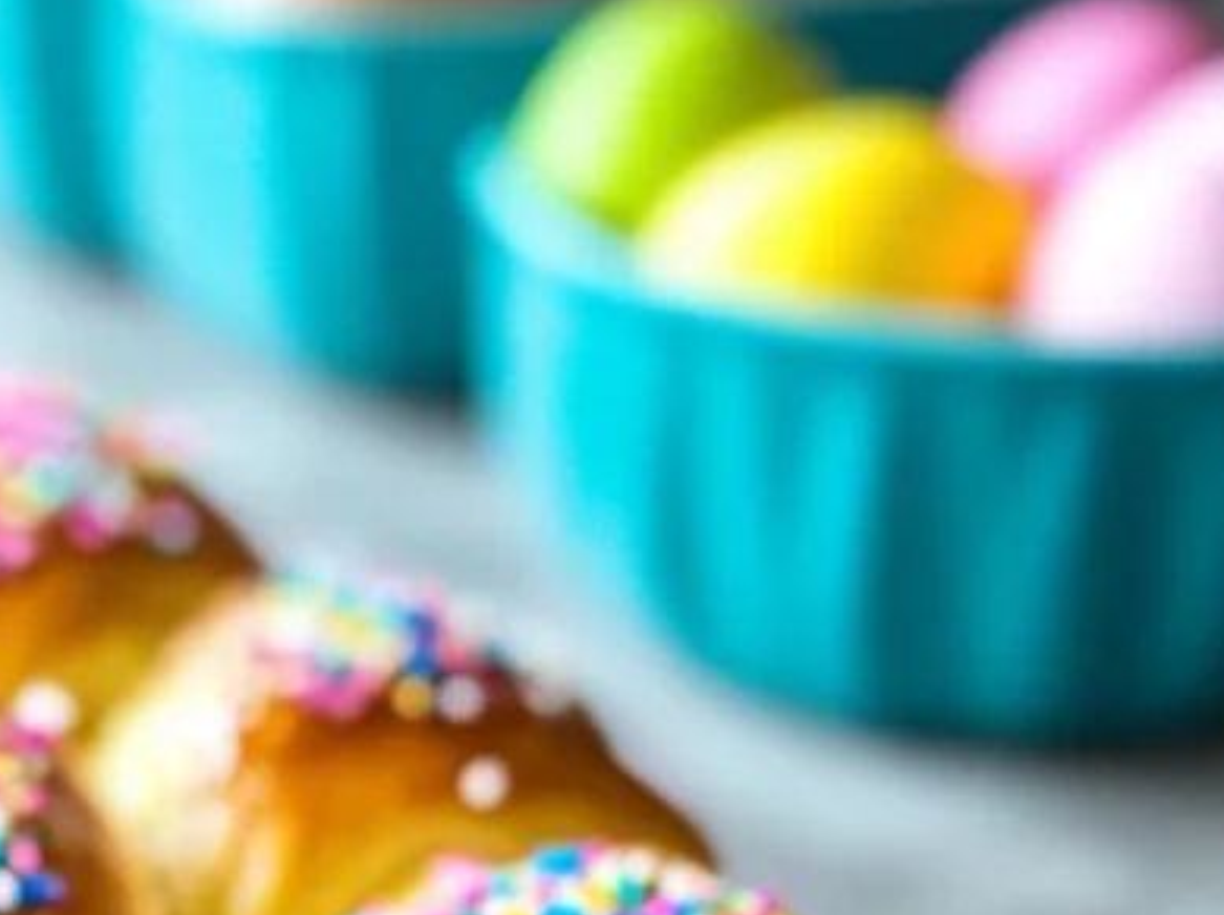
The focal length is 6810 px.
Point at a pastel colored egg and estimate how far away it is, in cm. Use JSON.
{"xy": [841, 212], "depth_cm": 94.3}
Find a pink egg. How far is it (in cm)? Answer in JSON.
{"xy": [1162, 259], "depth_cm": 92.8}
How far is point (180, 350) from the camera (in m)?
1.112
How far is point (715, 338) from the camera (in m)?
0.942
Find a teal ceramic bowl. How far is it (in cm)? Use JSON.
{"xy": [297, 99], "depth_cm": 104.7}
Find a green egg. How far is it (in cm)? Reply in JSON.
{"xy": [652, 95], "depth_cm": 98.0}
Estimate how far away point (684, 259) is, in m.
0.955
